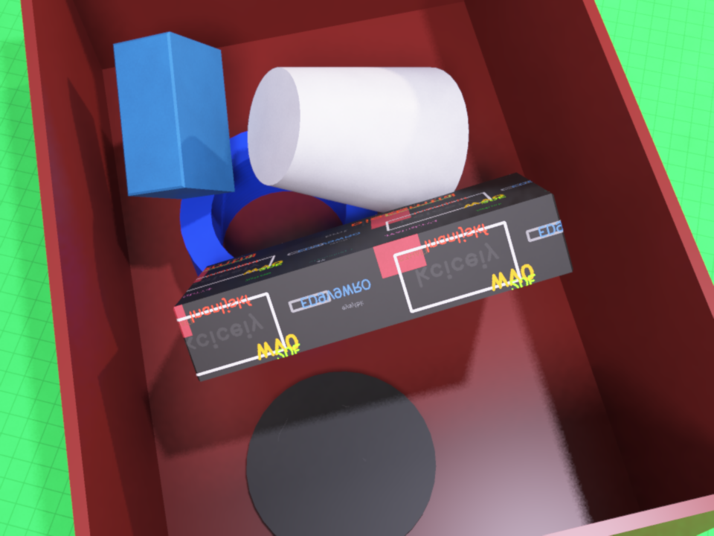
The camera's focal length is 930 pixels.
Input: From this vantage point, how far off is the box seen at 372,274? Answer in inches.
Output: 16 in.
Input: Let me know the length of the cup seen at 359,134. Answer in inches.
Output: 4 in.
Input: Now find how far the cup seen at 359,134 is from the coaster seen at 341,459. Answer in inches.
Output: 7 in.
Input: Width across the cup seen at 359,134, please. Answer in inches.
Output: 3 in.
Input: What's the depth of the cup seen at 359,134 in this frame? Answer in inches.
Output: 18 in.
